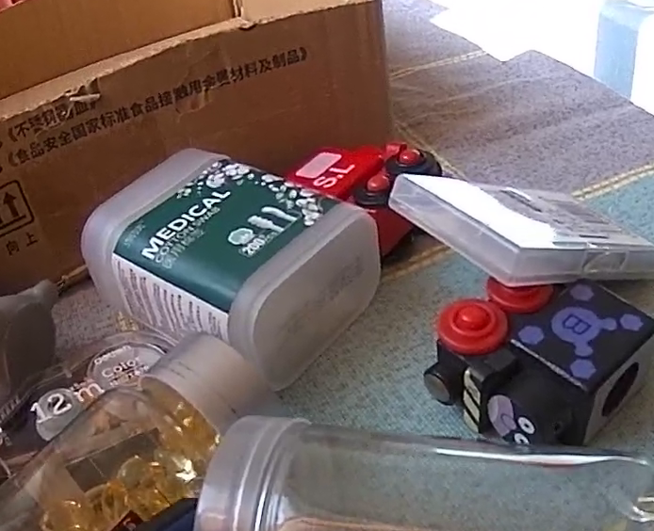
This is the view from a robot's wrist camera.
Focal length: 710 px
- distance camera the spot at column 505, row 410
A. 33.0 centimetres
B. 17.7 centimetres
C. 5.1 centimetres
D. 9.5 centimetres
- B
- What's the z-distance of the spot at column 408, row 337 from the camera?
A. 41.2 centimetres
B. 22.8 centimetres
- B
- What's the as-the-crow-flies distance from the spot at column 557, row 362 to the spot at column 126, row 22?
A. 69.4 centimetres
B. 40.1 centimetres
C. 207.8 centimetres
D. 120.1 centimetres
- B
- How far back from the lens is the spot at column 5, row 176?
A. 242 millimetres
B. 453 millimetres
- A
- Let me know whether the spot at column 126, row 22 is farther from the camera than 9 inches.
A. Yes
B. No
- A
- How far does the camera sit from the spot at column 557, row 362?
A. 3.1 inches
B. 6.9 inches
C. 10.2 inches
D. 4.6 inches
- B
